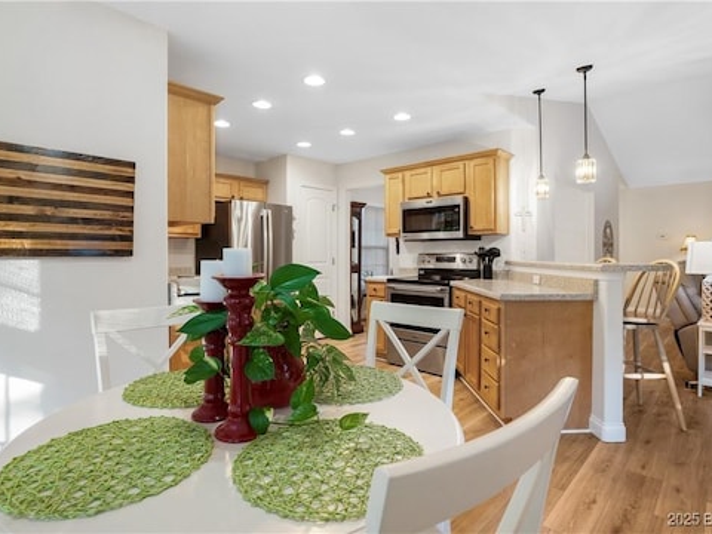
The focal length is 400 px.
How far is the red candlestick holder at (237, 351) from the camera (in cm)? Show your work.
Opposite edges: (240, 276), (235, 443)
Physical size ≈ 35.5 cm
Size in the image = √((240 − 235)² + (443 − 276)²) = 167 px
Depth = focal length × physical size ÷ size in the image = 400 × 35.5 ÷ 167 = 85.0 cm
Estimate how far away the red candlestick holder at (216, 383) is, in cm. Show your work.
Opposite edges: (213, 301), (208, 424)
Physical size ≈ 28.5 cm
Size in the image = √((213 − 208)² + (424 − 301)²) = 123 px
Depth = focal length × physical size ÷ size in the image = 400 × 28.5 ÷ 123 = 92.7 cm
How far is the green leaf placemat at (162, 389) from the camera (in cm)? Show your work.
Opposite edges: (123, 389), (203, 389)
Physical size ≈ 22.2 cm
Size in the image = 203 − 123 = 80 px
Depth = focal length × physical size ÷ size in the image = 400 × 22.2 ÷ 80 = 111.0 cm
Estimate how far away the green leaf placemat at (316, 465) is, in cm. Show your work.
Opposite edges: (237, 454), (422, 454)
Physical size ≈ 33.0 cm
Size in the image = 422 − 237 = 185 px
Depth = focal length × physical size ÷ size in the image = 400 × 33.0 ÷ 185 = 71.4 cm
